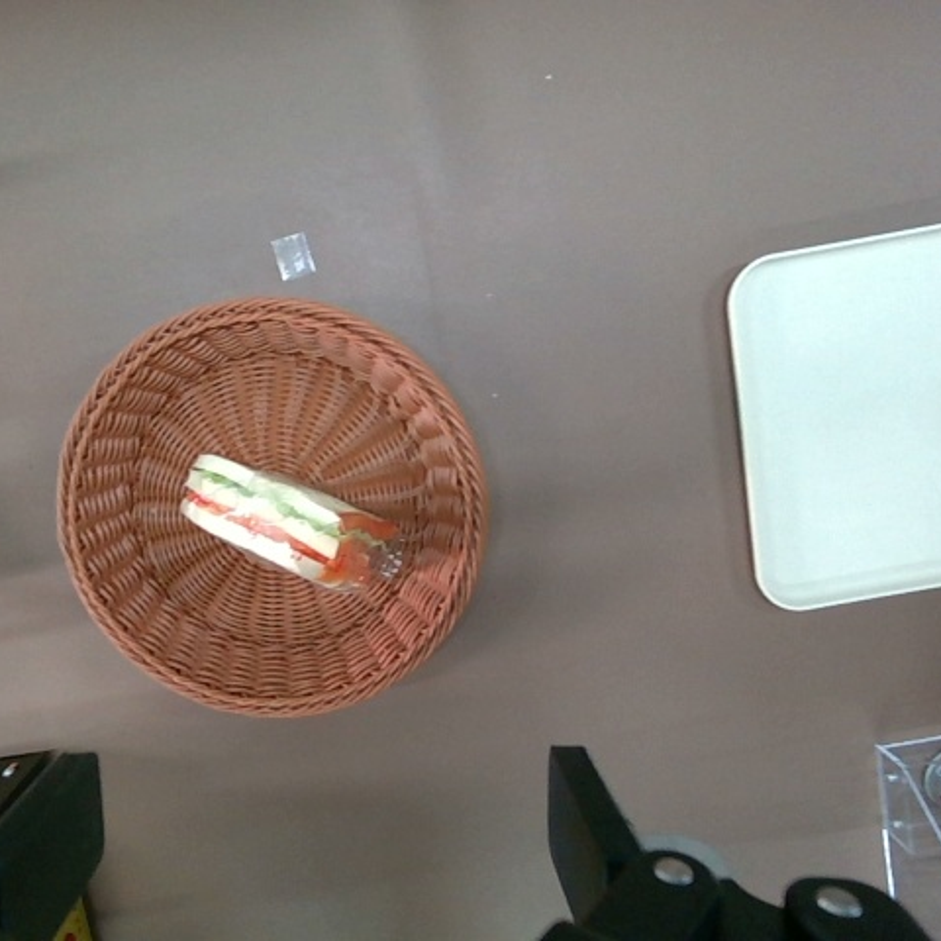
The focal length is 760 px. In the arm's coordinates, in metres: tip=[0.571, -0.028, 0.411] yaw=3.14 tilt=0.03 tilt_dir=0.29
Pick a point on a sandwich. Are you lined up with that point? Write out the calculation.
Sandwich: pixel (289, 520)
Where the gripper would land: (371, 458)
Gap right in the picture ≈ -0.049 m
Gap up in the picture ≈ -0.026 m
Picture right, in the arm's axes = (cos(yaw), sin(yaw)) = (cos(3.14), sin(3.14)) = (-1.000, 0.002)
Picture up, in the arm's axes = (-sin(yaw), cos(yaw)) = (-0.002, -1.000)
Move = gap right × picture right + gap up × picture up = -0.049 × (-1.000, 0.002) + (-0.026) × (-0.002, -1.000) = (0.049, 0.026) m
Goal = tip + move = (0.571, -0.028) + (0.049, 0.026) = (0.620, -0.002) m
Length of the move = √(0.049² + 0.026²) = 0.055 m
Lined up (within 0.02 m)? 0.055 ≥ 0.02, so no
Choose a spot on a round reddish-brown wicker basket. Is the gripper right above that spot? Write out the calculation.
Round reddish-brown wicker basket: pixel (136, 579)
Where the gripper would land: (371, 458)
Gap right in the picture ≈ -0.176 m
Gap up in the picture ≈ -0.087 m
Picture right, in the arm's axes = (cos(yaw), sin(yaw)) = (cos(3.14), sin(3.14)) = (-1.000, 0.002)
Picture up, in the arm's axes = (-sin(yaw), cos(yaw)) = (-0.002, -1.000)
Move = gap right × picture right + gap up × picture up = -0.176 × (-1.000, 0.002) + (-0.087) × (-0.002, -1.000) = (0.176, 0.087) m
Goal = tip + move = (0.571, -0.028) + (0.176, 0.087) = (0.747, 0.059) m
Length of the move = √(0.176² + 0.087²) = 0.196 m
Lined up (within 0.02 m)? 0.196 ≥ 0.02, so no
